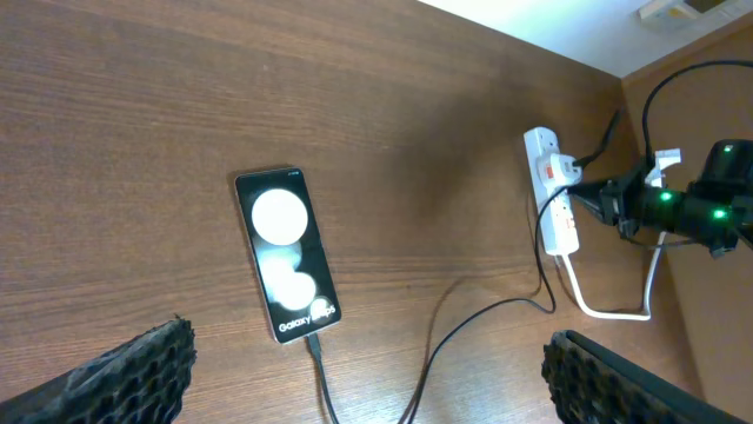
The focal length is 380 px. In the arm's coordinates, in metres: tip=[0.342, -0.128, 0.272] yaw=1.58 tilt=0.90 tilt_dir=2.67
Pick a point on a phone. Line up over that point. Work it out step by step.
Phone: at (294, 275)
Spot straight below the gripper: (209, 338)
Offset right in the image ~ 0.070 m
Offset up in the image ~ 0.059 m
Image right, in the arm's axes = (cos(yaw), sin(yaw)) = (cos(1.58), sin(1.58)) = (-0.009, 1.000)
Image up, in the arm's axes = (-sin(yaw), cos(yaw)) = (-1.000, -0.009)
Move = offset right * image right + offset up * image up = 0.070 * (-0.009, 1.000) + 0.059 * (-1.000, -0.009) = (-0.060, 0.069) m
New position = tip + move = (0.342, -0.128) + (-0.060, 0.069) = (0.282, -0.059) m
Length of the move = sqrt((-0.060)**2 + 0.069**2) = 0.091 m
Already lined up (within 0.02 m)? 0.091 >= 0.02, so no
